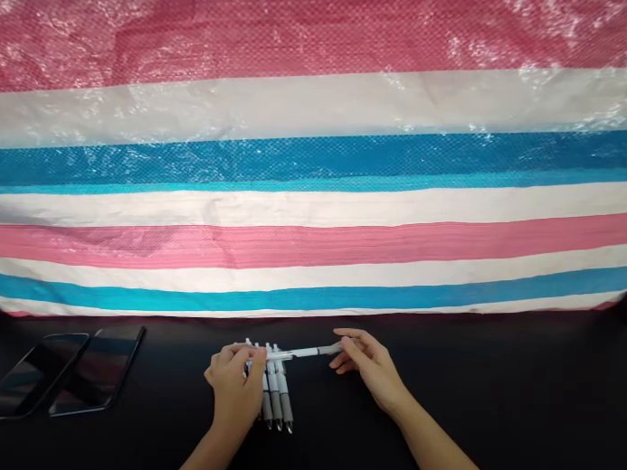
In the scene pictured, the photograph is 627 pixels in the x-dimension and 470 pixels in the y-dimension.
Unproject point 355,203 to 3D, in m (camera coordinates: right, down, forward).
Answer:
(0.044, -0.044, 0.314)

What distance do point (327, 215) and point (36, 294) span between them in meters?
0.501

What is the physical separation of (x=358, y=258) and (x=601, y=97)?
27.9 cm

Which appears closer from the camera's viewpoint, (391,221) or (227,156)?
(227,156)

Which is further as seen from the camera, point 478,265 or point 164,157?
point 478,265

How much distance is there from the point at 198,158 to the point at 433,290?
0.381 m

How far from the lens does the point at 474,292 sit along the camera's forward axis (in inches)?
17.49

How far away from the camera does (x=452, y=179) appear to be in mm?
298

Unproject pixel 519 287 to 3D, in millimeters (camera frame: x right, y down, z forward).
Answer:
(312, 106, 454)

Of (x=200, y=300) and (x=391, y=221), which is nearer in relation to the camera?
(x=391, y=221)

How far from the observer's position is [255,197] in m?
0.314

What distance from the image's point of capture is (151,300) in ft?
1.353

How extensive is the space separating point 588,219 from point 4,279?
0.827 metres

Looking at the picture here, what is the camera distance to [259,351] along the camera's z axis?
348mm

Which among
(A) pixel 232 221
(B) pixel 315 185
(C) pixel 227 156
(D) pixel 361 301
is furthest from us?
(D) pixel 361 301

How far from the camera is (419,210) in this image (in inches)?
12.82

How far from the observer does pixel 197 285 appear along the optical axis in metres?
0.368

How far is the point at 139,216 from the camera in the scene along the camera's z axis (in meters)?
0.332

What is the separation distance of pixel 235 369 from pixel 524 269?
424mm

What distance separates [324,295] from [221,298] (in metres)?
0.152

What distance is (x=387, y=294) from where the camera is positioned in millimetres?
421

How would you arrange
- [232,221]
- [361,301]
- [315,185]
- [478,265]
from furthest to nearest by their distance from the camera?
[361,301] > [478,265] > [232,221] > [315,185]

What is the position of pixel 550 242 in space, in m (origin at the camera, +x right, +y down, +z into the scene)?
(0.297, 0.014, 0.382)
